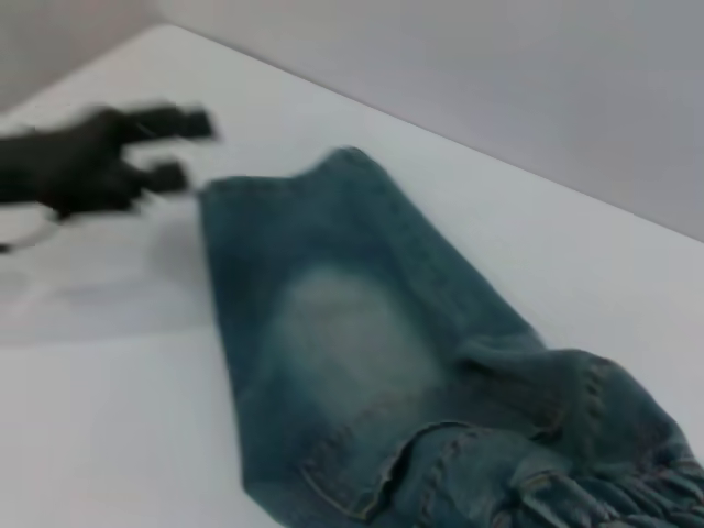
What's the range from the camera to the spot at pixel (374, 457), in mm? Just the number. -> 392
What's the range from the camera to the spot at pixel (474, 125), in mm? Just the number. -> 547
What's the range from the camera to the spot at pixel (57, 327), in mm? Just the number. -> 545
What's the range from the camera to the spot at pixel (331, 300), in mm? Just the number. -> 492
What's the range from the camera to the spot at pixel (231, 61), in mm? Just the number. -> 782
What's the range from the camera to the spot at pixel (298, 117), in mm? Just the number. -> 675
